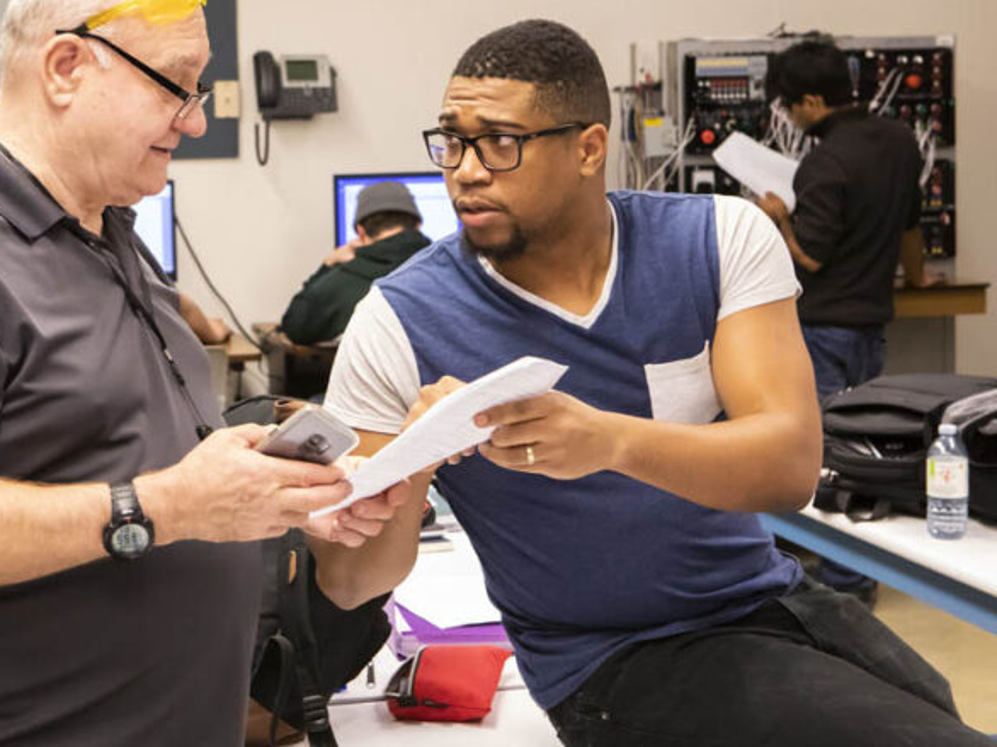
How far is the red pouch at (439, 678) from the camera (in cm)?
244.7
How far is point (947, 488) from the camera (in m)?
2.900
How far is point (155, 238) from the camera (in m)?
6.180
